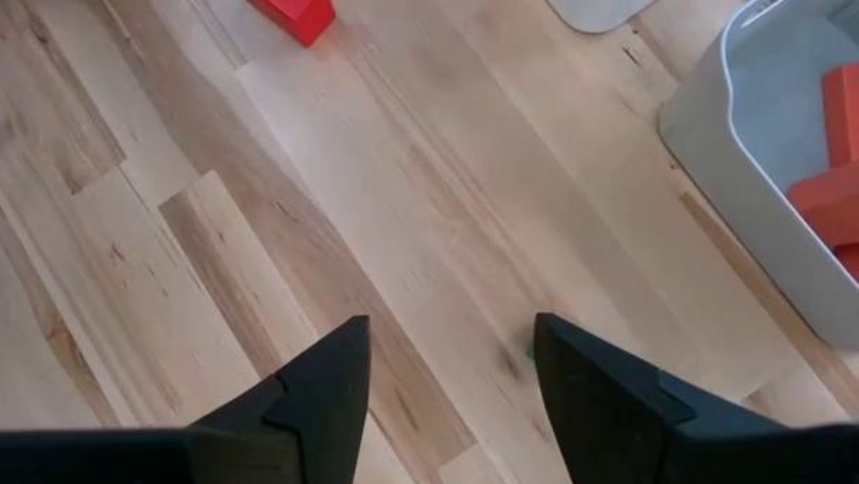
If a marble started at the white tray @ x=753, y=67 and rolled straight toward the left edge of the photo, would it cross the photo's centre line? Answer: yes
Which direction, right or left, would the red bar block @ x=822, y=195 travel in this view if relocated farther from the gripper on the same side? Answer: right
Someone who gets it right says the red bar block @ x=822, y=195 is on which side of the gripper in the camera view, left or right? Answer: right
